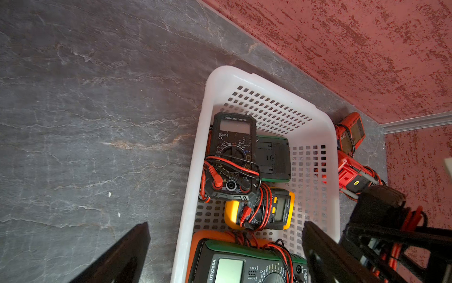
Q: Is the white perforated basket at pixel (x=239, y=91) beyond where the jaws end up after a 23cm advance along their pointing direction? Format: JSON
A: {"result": false}
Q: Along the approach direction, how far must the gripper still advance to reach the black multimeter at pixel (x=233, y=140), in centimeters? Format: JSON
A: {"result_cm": 13.6}
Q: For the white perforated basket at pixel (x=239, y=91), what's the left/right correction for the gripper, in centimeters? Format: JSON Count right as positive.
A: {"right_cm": 2.2}
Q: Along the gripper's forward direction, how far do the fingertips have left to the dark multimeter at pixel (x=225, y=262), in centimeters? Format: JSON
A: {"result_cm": 4.6}
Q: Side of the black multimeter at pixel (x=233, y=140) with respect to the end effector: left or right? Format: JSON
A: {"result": "right"}
